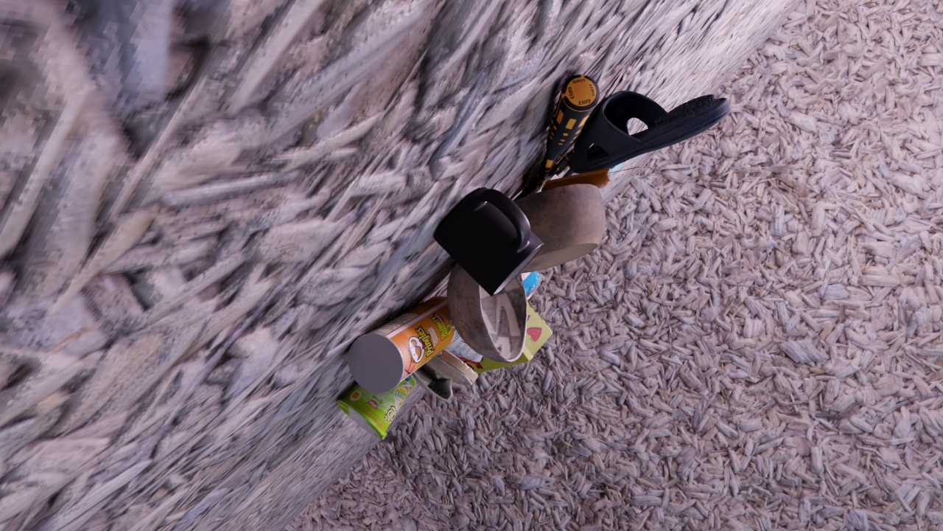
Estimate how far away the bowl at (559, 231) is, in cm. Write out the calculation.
Edges: (515, 202), (603, 202)
Physical size parallel to the image plane: about 11.5 cm
Apparent size = 603 - 515 = 88 px
Focal length: about 680 px
Distance from the camera = focal length * physical size / apparent size = 680 * 11.5 / 88 = 88.9 cm
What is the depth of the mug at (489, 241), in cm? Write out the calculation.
Edges: (456, 203), (521, 271)
Physical size parallel to the image plane: about 9.7 cm
Apparent size = sqrt((521 - 456)^2 + (271 - 203)^2) = 94 px
Distance from the camera = focal length * physical size / apparent size = 680 * 9.7 / 94 = 70.2 cm
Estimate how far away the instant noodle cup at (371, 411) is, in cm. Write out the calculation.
Edges: (412, 377), (378, 435)
Physical size parallel to the image plane: about 11.3 cm
Apparent size = sqrt((412 - 378)^2 + (435 - 377)^2) = 67 px
Distance from the camera = focal length * physical size / apparent size = 680 * 11.3 / 67 = 114.7 cm
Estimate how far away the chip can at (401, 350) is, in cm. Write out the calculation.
Edges: (351, 375), (451, 321)
Physical size parallel to the image plane: about 15.3 cm
Apparent size = sqrt((451 - 351)^2 + (375 - 321)^2) = 114 px
Distance from the camera = focal length * physical size / apparent size = 680 * 15.3 / 114 = 91.3 cm
